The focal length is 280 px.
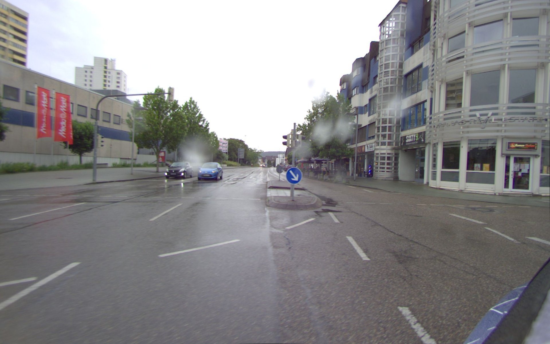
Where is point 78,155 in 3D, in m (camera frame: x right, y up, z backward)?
(-25.19, 1.67, -37.12)

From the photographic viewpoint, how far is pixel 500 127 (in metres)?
16.6

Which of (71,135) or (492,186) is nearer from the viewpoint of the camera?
(492,186)

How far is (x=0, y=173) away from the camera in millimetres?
21356

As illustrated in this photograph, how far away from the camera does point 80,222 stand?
682 centimetres

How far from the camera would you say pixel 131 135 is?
32052mm

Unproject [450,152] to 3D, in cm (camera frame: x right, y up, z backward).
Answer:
(1386, 118, -2202)

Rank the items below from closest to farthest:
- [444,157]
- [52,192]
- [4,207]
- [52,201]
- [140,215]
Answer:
[140,215] → [4,207] → [52,201] → [52,192] → [444,157]

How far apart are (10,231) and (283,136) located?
9265 millimetres

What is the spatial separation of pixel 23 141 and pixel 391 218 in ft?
134

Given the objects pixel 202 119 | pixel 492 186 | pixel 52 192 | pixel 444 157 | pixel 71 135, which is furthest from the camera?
pixel 202 119

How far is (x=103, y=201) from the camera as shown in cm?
1038

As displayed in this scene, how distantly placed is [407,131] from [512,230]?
73.9 ft

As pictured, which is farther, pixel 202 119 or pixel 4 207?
pixel 202 119

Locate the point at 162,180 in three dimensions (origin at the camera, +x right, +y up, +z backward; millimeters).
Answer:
(-8690, -875, -22758)

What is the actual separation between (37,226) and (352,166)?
43981 mm

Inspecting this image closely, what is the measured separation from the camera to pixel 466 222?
7.91 m

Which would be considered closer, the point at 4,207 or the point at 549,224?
the point at 549,224

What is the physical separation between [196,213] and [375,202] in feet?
23.9

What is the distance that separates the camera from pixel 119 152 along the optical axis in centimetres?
4918

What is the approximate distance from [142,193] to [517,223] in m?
13.9

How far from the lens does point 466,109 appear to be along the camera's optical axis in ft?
58.7

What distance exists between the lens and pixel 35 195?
39.4 ft
